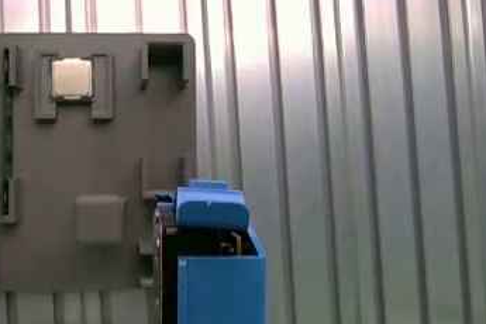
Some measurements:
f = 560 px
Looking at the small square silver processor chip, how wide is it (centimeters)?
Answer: 3.2 cm.
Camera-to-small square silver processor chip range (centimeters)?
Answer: 45.5 cm.
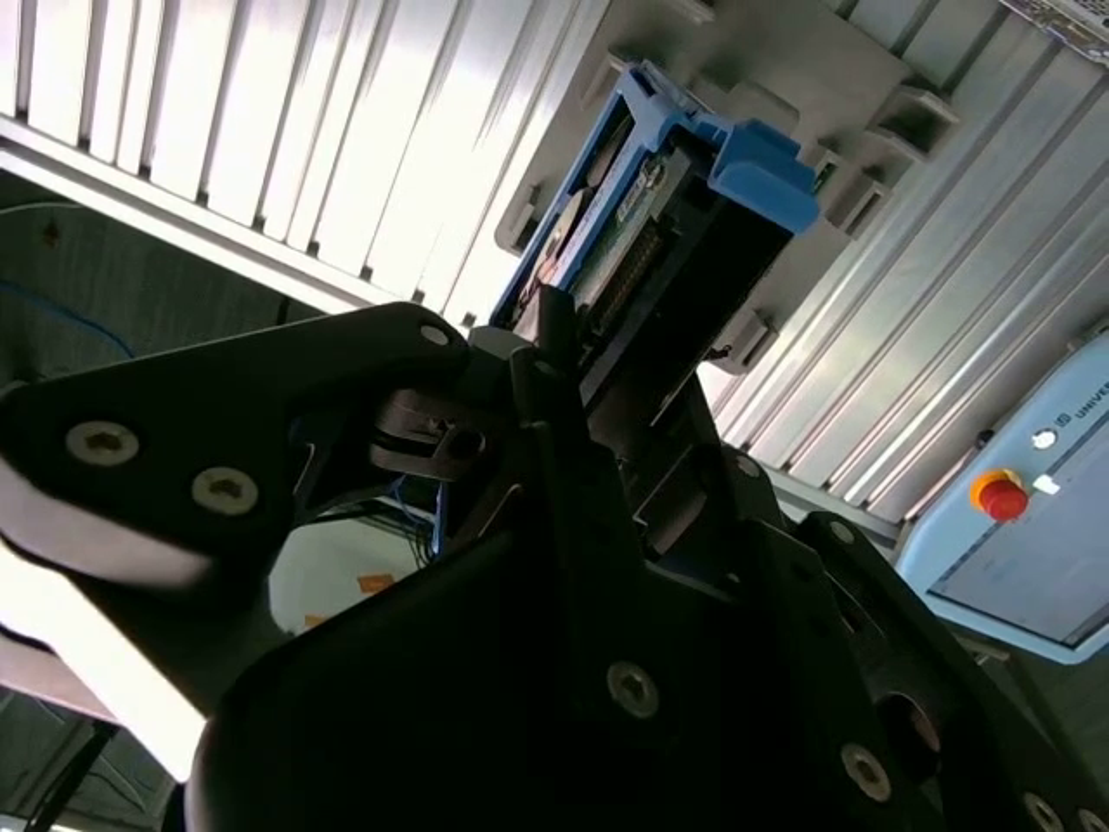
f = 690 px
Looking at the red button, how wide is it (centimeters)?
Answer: 2.9 cm.
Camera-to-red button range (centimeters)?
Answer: 48.3 cm.
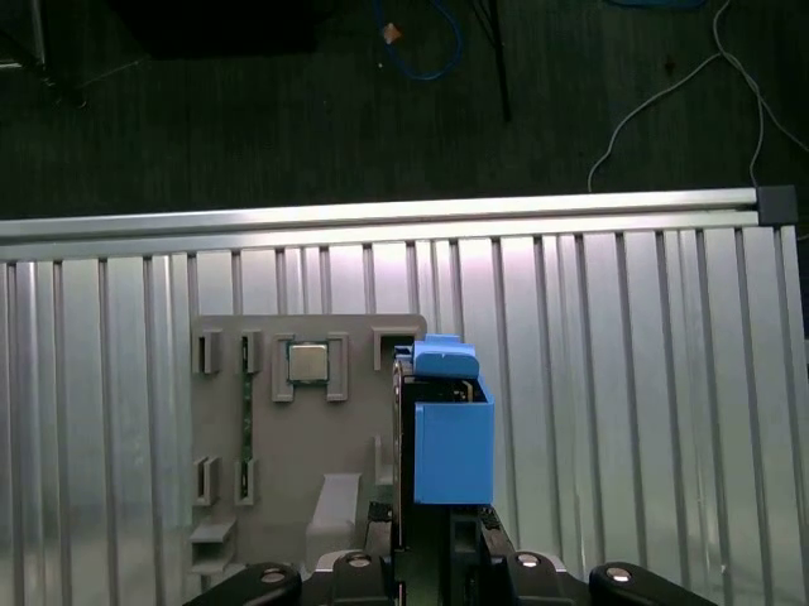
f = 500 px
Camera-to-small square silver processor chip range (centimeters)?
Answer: 42.5 cm.
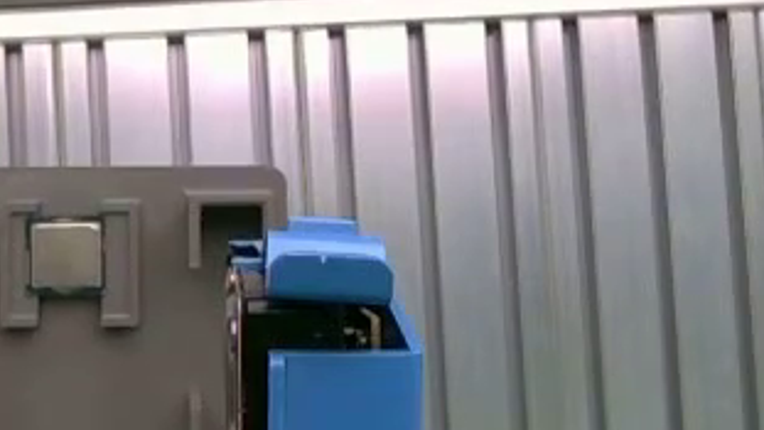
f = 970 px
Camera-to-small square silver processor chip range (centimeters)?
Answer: 44.6 cm.
